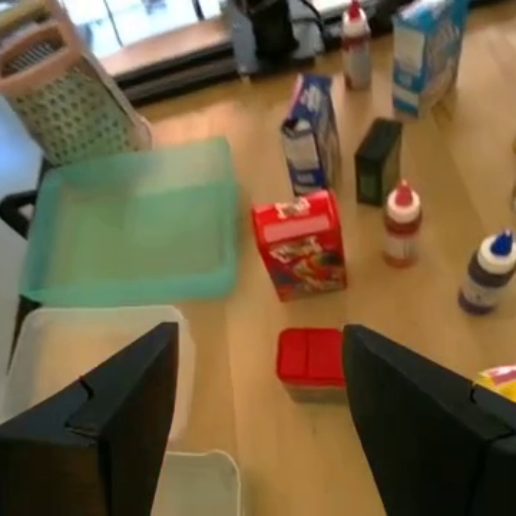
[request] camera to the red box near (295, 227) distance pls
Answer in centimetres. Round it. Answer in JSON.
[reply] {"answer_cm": 40}
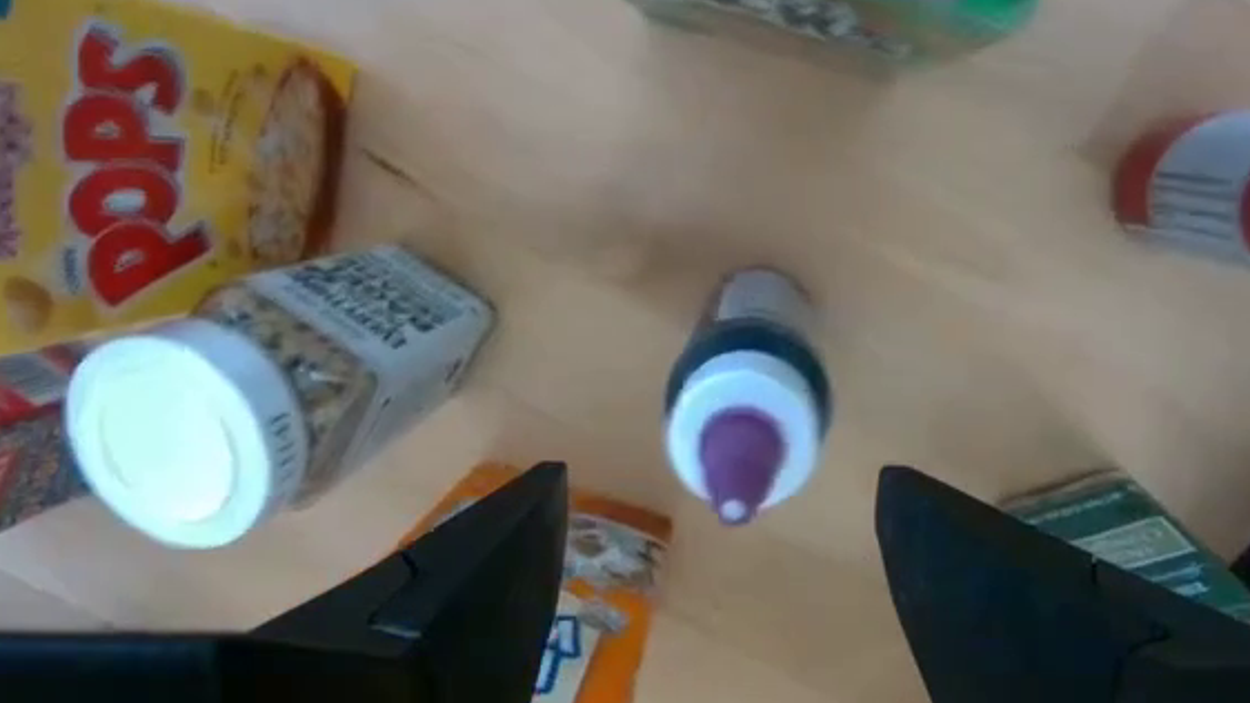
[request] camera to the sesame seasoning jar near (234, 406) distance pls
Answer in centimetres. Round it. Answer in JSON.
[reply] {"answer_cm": 13}
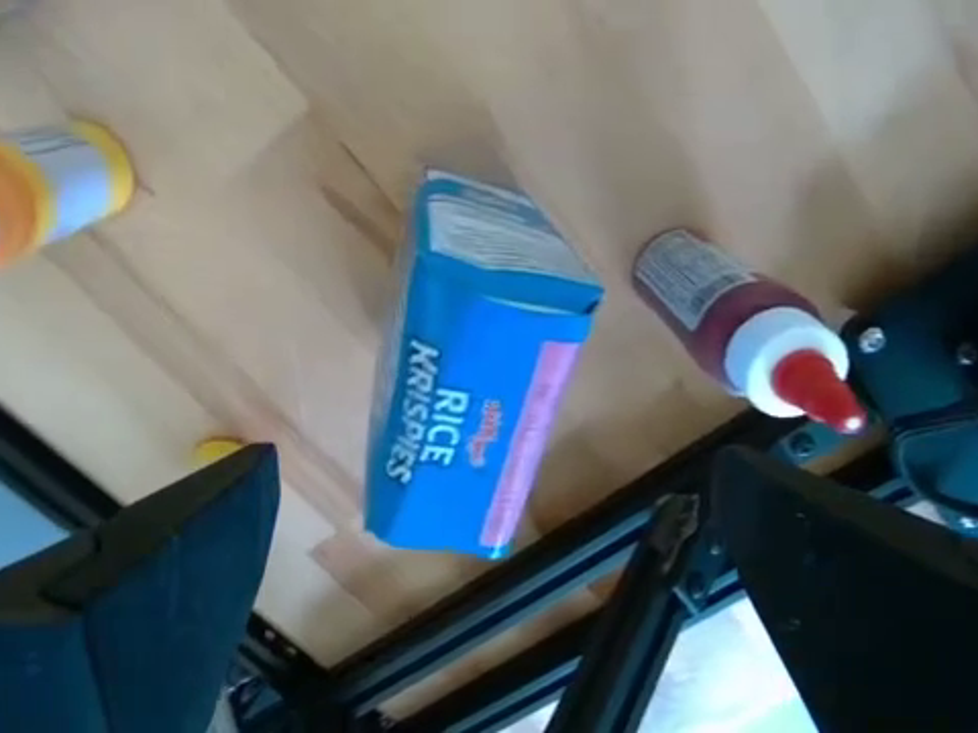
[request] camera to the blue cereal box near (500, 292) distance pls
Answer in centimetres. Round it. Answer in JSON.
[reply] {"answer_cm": 13}
